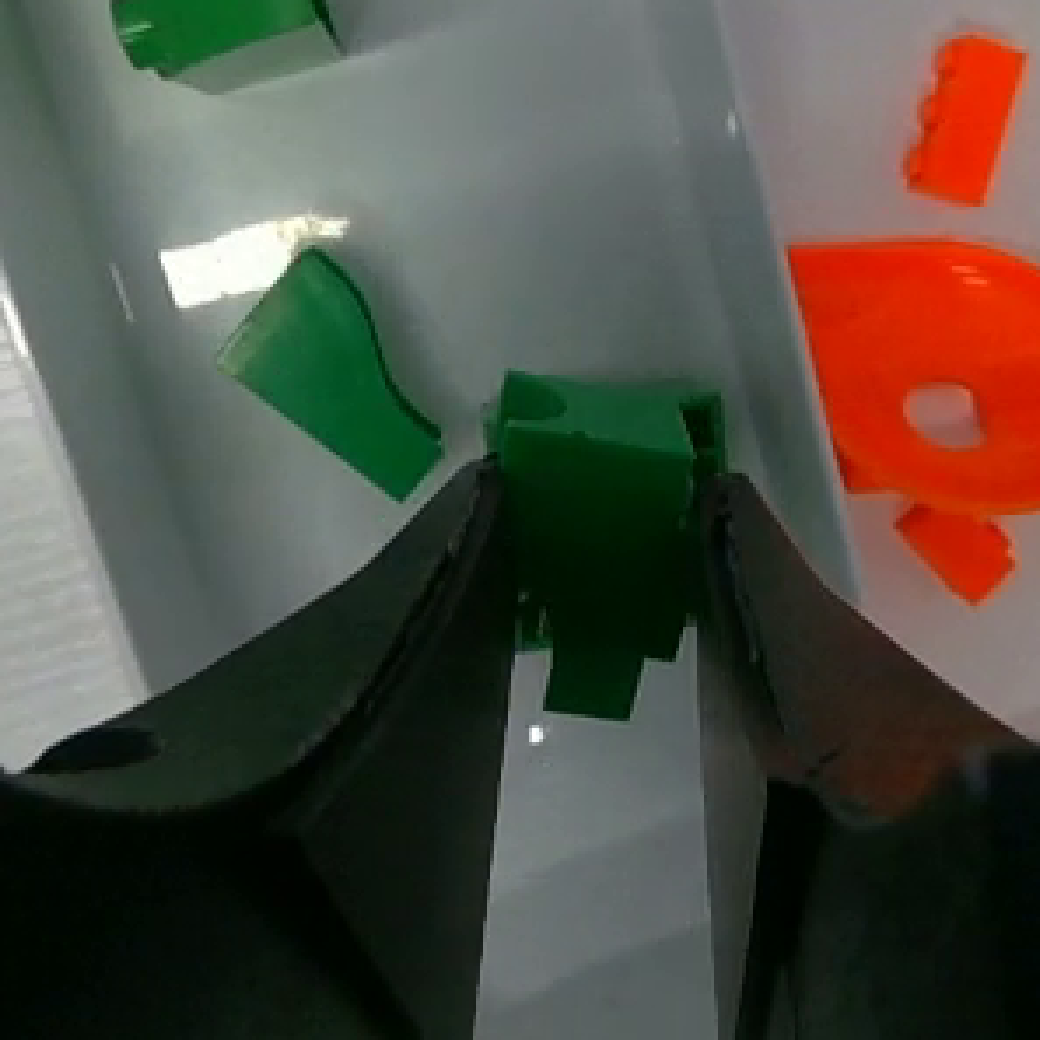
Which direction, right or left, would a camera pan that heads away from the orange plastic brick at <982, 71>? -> Left
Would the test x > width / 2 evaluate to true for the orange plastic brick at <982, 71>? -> Yes
